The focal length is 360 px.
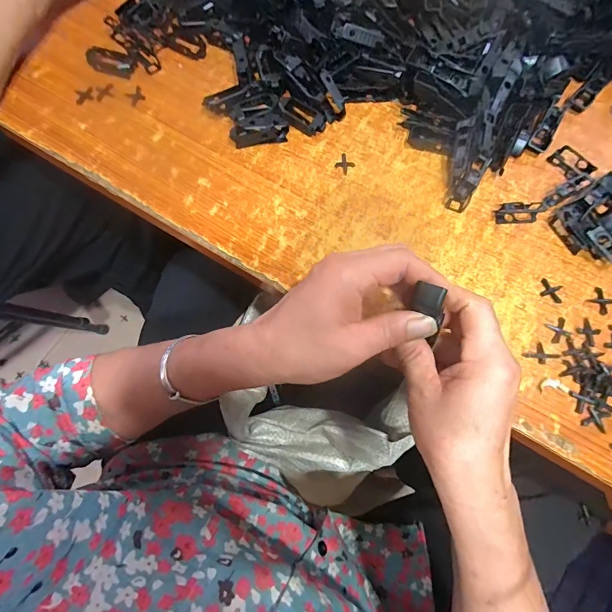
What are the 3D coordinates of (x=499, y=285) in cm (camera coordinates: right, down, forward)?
(17.0, -1.8, 32.1)

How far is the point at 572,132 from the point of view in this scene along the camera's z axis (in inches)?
14.63

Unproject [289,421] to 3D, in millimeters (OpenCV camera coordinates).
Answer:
(-18, 131, 411)

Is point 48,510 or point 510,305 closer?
point 48,510

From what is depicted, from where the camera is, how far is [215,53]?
404 mm

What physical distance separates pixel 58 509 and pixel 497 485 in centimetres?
24.5

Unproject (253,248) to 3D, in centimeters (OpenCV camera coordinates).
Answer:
(-4.8, -5.3, 33.2)

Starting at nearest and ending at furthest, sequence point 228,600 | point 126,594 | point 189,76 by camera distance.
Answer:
point 126,594, point 228,600, point 189,76

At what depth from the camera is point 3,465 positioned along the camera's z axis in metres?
0.22

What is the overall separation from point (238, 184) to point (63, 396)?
0.23 m

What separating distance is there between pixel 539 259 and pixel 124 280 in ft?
1.86

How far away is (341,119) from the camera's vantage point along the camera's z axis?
0.38 m

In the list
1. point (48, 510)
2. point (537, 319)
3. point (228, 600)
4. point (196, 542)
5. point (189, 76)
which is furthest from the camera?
point (189, 76)

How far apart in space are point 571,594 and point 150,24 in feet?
3.35

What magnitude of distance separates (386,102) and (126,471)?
485 millimetres

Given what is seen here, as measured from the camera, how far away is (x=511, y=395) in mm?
212

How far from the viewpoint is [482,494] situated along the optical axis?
8.38 inches

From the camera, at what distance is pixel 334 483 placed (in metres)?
0.69

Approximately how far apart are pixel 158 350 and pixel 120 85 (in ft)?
1.01

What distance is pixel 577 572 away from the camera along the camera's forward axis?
0.62 m

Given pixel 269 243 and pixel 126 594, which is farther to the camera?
pixel 269 243

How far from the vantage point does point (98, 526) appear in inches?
8.40

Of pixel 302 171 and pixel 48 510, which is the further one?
pixel 302 171
